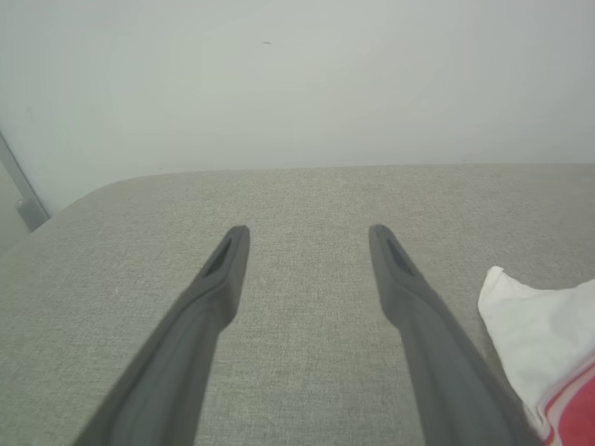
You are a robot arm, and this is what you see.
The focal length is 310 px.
Of the spot at pixel (x=544, y=379) and the spot at pixel (x=419, y=332), which is a longer way from the camera?
the spot at pixel (x=544, y=379)
Determine whether the spot at pixel (x=467, y=291) is located at a distance greater than 0.1 m from the camera. Yes or no?
yes
the depth at the spot at pixel (x=192, y=212)? Round it.
about 0.36 m
What's the depth to the spot at pixel (x=568, y=379)? Round it.
about 0.14 m
Depth reading at the spot at pixel (x=521, y=98)? Round it.
about 0.51 m
